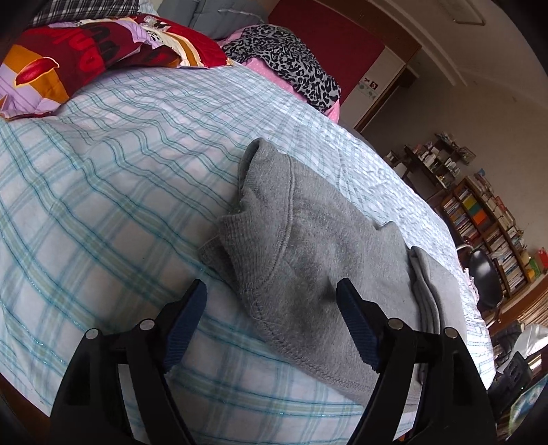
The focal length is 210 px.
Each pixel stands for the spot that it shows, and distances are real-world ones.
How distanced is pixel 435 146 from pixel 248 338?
13.017 feet

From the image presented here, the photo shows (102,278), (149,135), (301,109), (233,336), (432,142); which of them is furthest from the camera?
(432,142)

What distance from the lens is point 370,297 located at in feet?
0.580

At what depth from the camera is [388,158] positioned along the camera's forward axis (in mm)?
3404

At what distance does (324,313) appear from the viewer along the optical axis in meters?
0.119

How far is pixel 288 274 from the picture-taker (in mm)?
125

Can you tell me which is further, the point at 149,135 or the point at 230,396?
the point at 149,135

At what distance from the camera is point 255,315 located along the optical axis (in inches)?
4.08

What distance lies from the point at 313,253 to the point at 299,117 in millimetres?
519

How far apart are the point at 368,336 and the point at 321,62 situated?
3.671 metres

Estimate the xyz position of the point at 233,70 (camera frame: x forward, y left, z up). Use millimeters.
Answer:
(490, 112, 456)

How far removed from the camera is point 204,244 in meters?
0.127

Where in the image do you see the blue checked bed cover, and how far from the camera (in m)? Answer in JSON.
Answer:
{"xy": [103, 191], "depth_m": 0.098}

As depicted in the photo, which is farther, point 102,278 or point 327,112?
point 327,112

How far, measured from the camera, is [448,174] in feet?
7.586

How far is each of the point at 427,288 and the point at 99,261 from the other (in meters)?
0.350

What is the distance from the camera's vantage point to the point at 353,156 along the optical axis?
59.2 cm

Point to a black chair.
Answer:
[485, 274]

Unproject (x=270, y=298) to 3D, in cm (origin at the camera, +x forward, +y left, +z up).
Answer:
(11.1, 0.1, -4.0)
